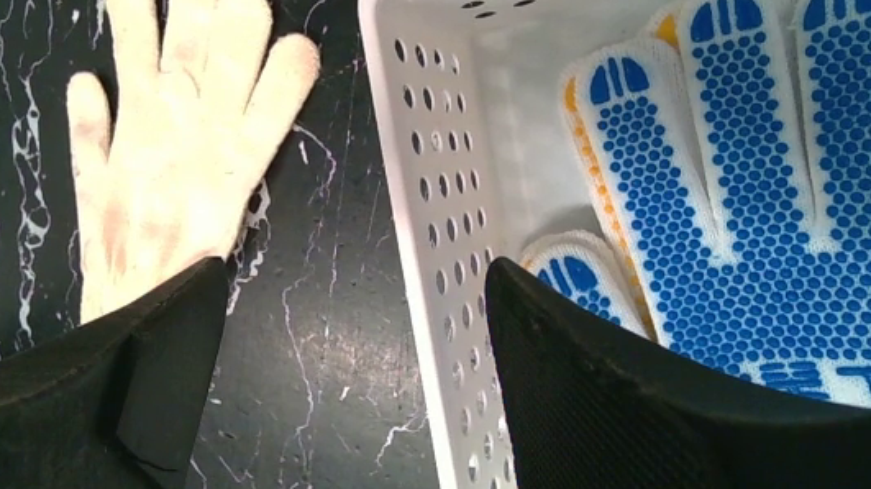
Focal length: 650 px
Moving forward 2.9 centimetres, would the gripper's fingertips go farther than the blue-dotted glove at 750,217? no
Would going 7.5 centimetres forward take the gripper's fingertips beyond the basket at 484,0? no
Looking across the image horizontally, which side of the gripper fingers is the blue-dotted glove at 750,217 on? right
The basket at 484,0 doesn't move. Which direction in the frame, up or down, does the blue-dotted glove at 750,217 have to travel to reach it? up
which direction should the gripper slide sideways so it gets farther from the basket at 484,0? left
